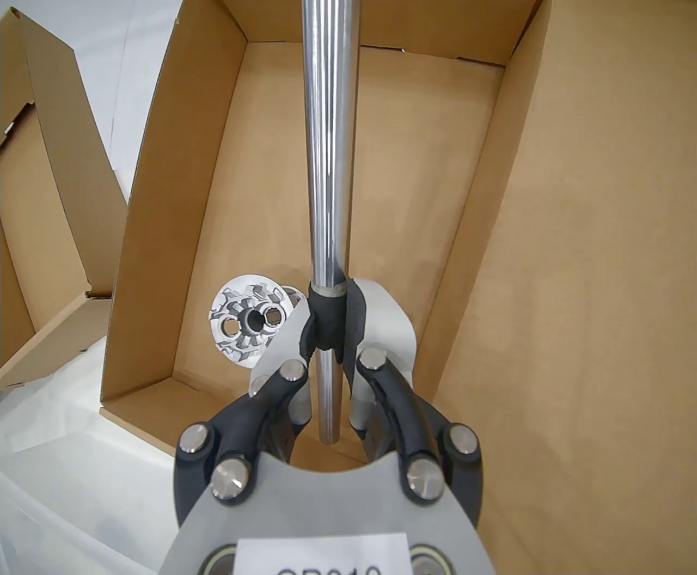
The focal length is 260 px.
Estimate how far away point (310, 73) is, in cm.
6.9
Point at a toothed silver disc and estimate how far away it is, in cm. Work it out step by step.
Pixel: (249, 320)
Endpoints: (220, 350), (271, 279)
Span in pixels = √((271 − 220)² + (350 − 279)²) = 87 px
Real span ≈ 5.3 cm
Distance from the camera = focal length × real span ÷ span in pixels = 260 × 5.3 ÷ 87 = 15.8 cm
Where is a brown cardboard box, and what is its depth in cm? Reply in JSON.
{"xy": [153, 216], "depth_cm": 17.5}
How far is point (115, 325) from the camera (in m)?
0.170
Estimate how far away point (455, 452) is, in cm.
6.5
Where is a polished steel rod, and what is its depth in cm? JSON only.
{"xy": [329, 136], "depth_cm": 7.7}
